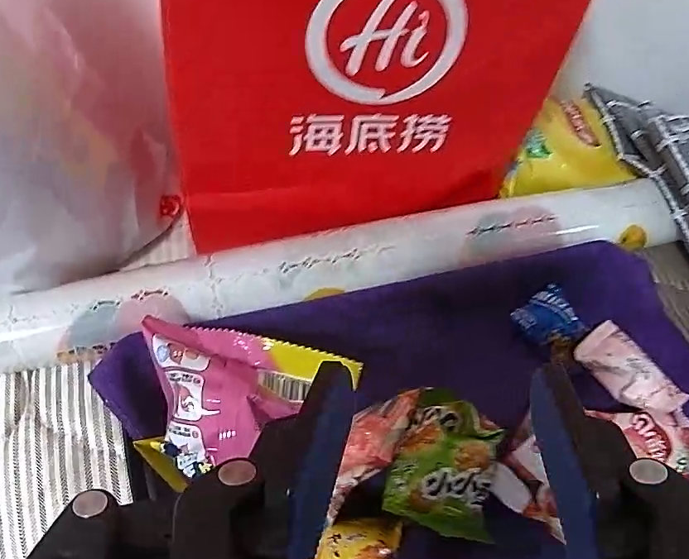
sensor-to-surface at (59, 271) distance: 26.2 cm.
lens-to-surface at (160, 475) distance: 21.6 cm.
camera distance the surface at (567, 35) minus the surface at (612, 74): -18.6 cm.
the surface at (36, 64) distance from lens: 20.2 cm.
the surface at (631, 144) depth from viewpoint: 40.6 cm.
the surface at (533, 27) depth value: 24.2 cm.
